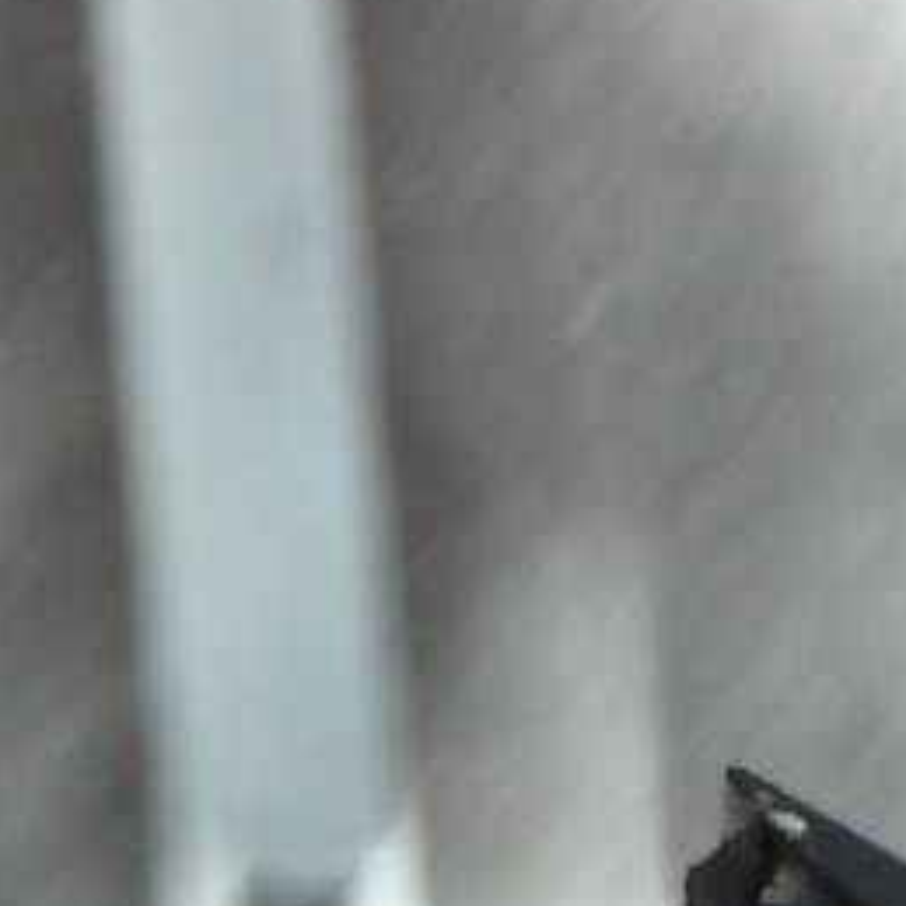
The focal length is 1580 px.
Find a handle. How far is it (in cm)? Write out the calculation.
Pixel: (232, 369)
Edges: (118, 381), (379, 361)
Apparent span = √((379 − 118)² + (381 − 361)²) = 262 px
True span ≈ 2.4 cm
Distance from the camera = focal length × true span / apparent span = 1580 × 2.4 / 262 = 14.5 cm
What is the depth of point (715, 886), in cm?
13.3
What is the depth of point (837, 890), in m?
0.11
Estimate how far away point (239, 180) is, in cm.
14.6
